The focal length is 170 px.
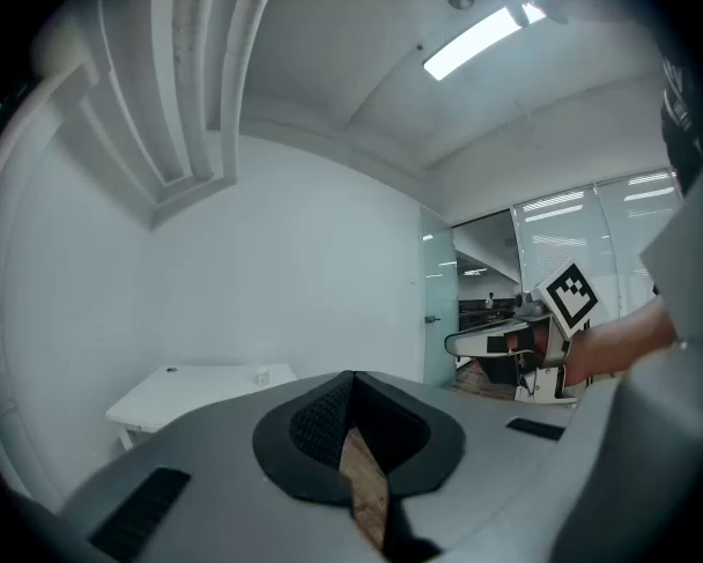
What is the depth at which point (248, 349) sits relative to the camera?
40.16 inches

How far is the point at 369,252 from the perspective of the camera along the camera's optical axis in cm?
162.6

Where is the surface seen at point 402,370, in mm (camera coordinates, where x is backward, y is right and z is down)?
(-1678, 542, 938)

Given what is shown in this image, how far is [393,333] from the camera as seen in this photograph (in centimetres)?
166.8

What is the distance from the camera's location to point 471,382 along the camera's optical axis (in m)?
1.99

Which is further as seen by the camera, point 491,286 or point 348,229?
point 491,286

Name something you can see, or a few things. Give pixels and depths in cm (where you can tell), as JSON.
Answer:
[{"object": "glass door", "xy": [437, 319]}, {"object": "table", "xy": [193, 393]}, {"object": "container", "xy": [260, 376], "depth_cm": 72.0}]

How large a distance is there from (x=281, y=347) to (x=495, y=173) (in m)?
3.07

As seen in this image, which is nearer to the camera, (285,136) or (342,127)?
(285,136)

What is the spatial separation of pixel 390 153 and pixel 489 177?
4.566 ft

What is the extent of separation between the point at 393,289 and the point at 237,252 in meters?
1.40

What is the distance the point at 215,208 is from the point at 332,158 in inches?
46.97

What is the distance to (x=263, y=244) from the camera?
1152 mm

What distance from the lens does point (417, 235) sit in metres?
2.05

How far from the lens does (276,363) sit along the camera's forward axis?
1.10 m

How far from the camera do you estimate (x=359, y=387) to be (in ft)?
0.31

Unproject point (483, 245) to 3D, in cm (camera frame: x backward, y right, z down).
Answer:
(-212.2, 188.1, -52.0)

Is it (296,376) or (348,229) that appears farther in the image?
(348,229)
